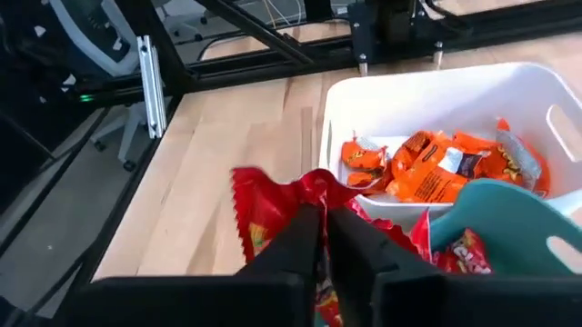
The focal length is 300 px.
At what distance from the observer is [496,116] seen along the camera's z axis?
0.292 m

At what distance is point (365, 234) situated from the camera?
0.252 feet

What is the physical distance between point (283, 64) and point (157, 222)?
0.300 metres

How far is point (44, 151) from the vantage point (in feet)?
6.234

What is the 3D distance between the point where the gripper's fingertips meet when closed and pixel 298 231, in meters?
0.031

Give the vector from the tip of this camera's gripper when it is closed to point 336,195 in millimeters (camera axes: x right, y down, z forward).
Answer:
(3, -7, -8)

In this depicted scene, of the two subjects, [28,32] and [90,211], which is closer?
[28,32]

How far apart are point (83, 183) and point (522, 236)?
6.796 ft

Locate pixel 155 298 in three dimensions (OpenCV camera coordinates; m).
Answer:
(-0.017, 0.016, 0.035)

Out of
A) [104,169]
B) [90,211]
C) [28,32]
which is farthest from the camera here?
[104,169]

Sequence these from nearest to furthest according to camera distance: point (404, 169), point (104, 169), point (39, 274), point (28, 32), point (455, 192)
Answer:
point (455, 192) → point (404, 169) → point (28, 32) → point (39, 274) → point (104, 169)

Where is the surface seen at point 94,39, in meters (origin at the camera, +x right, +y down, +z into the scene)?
(-0.929, -0.571, 1.339)

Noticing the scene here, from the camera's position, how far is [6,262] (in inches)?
56.44

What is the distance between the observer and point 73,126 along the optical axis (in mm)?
2065

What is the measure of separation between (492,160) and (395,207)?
106 mm

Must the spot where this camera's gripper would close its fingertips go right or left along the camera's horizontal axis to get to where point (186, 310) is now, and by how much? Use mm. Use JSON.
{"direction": "left", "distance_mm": 24}

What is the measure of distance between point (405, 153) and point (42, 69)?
600mm

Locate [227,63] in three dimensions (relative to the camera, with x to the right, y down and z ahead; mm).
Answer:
(-120, -177, 517)

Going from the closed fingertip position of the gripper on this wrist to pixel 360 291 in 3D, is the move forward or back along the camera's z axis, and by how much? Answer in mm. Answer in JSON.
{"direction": "back", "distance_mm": 43}

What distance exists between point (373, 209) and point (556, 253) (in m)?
0.112

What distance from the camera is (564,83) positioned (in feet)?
0.781

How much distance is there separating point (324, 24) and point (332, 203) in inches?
22.35

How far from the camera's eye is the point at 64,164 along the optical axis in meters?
1.878

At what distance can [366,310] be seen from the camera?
6.3 cm

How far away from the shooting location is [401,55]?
43.0 cm

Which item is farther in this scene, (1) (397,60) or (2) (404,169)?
(1) (397,60)

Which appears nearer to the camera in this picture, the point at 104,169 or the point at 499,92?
the point at 499,92
